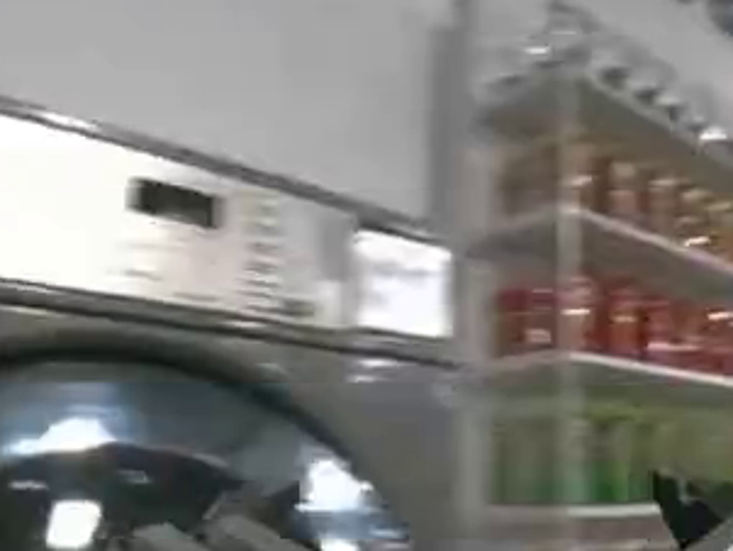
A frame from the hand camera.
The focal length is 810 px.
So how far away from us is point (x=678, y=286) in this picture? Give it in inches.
88.5 in
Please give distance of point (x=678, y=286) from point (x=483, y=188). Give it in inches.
27.1 in
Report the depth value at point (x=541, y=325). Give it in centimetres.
188.2 cm
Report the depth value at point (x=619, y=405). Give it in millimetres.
2054 mm
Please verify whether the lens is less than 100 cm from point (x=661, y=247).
No
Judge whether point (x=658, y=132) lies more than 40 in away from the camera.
Yes
